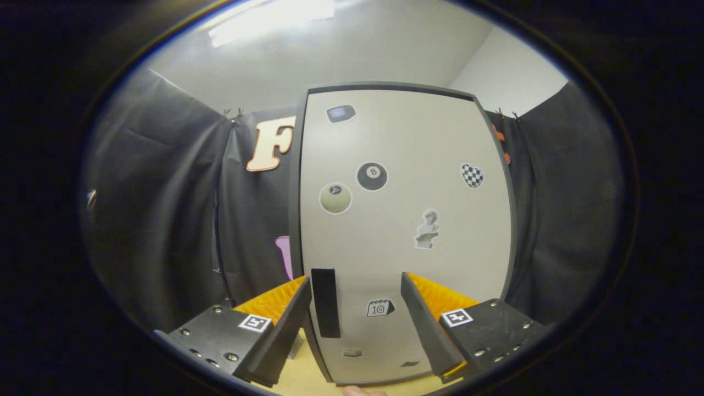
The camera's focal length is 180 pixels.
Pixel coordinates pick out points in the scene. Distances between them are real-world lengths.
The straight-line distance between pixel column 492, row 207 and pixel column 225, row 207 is 87 centimetres.
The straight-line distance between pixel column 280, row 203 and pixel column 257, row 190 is 13 centimetres.
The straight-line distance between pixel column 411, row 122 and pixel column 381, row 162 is 10 centimetres.
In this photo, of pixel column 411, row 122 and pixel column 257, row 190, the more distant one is pixel column 257, row 190.
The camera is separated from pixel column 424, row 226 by 22 centimetres.
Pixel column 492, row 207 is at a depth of 22 centimetres.
